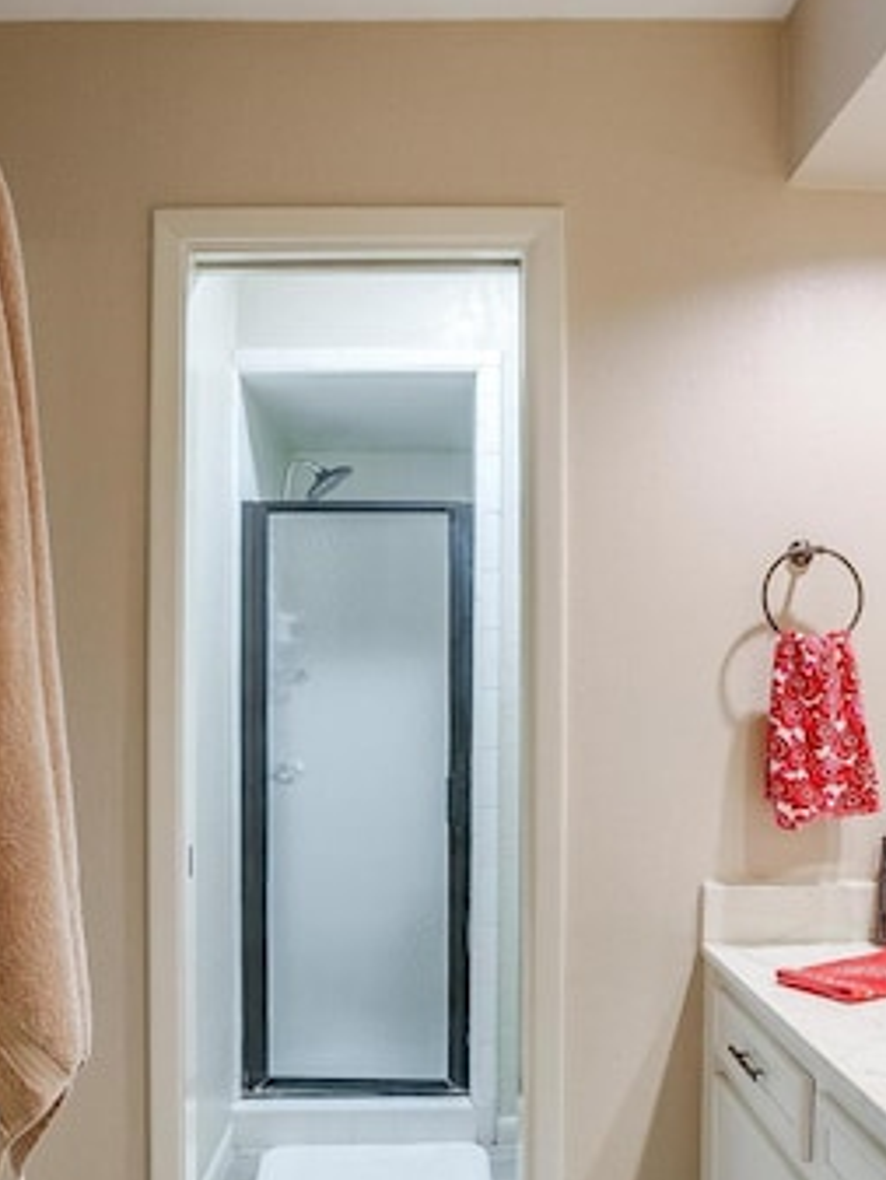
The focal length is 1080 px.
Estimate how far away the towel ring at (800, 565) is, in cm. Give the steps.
Edge pixels: (759, 588), (865, 589)
Real span ≈ 20.0 cm
Apparent span = √((865 − 759)² + (589 − 588)²) = 106 px
Distance from the camera = focal length × real span ÷ apparent span = 1080 × 20.0 ÷ 106 = 203.8 cm
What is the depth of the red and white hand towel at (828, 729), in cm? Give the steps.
Edge pixels: (792, 628), (827, 821)
Real span ≈ 35.3 cm
Apparent span = √((827 − 792)² + (821 − 628)²) = 196 px
Distance from the camera = focal length × real span ÷ apparent span = 1080 × 35.3 ÷ 196 = 194.5 cm
